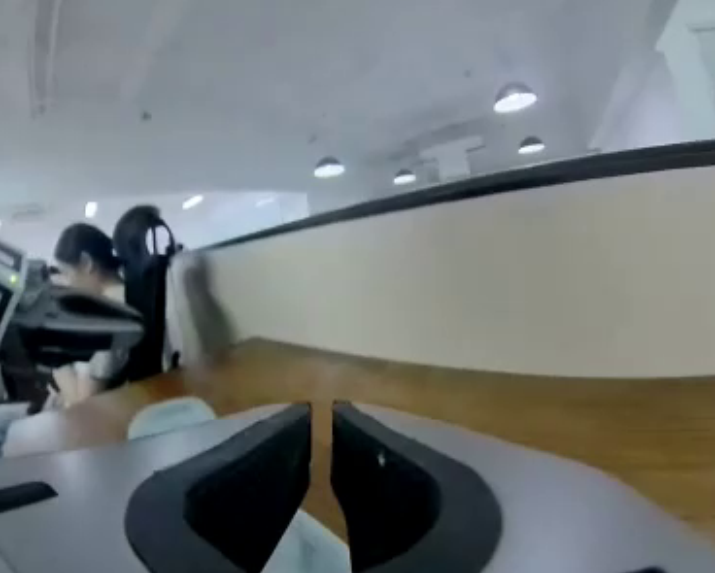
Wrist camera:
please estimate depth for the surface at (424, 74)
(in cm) About 339.4 cm.
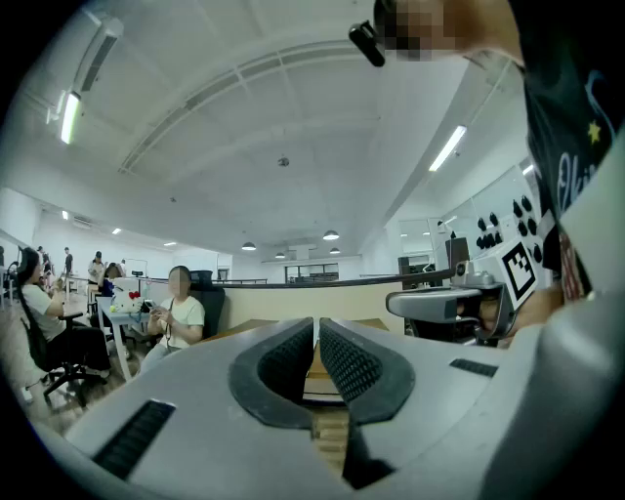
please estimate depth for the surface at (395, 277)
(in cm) About 96.0 cm.
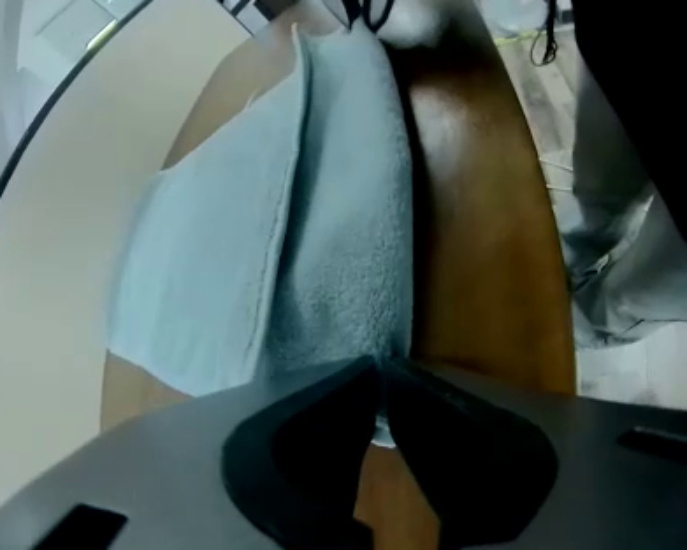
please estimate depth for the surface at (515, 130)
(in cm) About 10.4 cm.
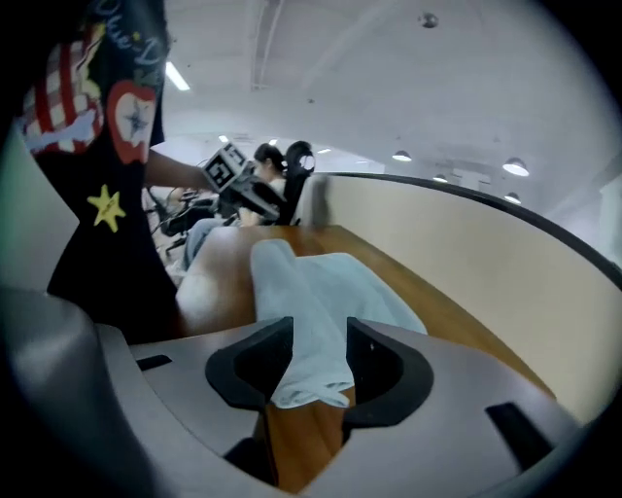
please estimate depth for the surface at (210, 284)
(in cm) About 24.8 cm.
